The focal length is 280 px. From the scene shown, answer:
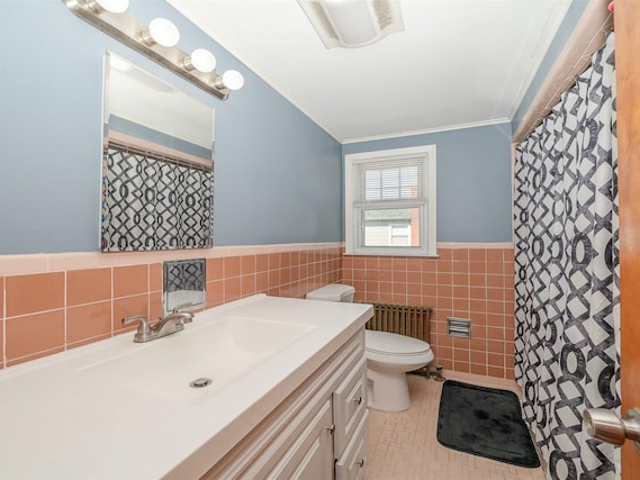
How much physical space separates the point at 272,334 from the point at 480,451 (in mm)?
1424

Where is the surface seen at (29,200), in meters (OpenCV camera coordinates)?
(-0.77, -0.10, 0.77)

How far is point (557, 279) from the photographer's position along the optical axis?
1195 millimetres

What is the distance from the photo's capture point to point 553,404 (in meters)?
1.17

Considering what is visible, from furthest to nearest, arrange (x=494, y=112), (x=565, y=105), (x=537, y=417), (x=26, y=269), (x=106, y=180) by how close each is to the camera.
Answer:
(x=494, y=112) > (x=537, y=417) > (x=565, y=105) > (x=106, y=180) > (x=26, y=269)

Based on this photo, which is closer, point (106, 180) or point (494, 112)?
point (106, 180)

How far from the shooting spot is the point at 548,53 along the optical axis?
1343 millimetres

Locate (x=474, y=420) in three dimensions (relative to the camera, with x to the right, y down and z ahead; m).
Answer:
(1.01, 1.18, 1.80)

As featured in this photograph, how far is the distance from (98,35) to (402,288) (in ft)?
7.92

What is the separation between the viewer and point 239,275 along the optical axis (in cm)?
145

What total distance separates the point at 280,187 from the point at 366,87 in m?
0.85

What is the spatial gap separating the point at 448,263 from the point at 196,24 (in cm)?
229

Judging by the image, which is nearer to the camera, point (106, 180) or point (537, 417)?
point (106, 180)

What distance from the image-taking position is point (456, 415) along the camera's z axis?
1862 millimetres

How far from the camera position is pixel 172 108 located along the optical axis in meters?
1.15

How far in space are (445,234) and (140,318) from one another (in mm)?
2239

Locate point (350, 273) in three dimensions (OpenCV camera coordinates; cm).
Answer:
(30, 32, 270)

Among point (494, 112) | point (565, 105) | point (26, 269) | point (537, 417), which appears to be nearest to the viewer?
point (26, 269)

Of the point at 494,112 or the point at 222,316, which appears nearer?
the point at 222,316

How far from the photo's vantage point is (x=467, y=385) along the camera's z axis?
2.22 metres

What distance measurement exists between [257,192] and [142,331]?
906 millimetres

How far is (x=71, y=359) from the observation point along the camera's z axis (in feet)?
2.64

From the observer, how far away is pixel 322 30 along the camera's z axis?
4.23 feet
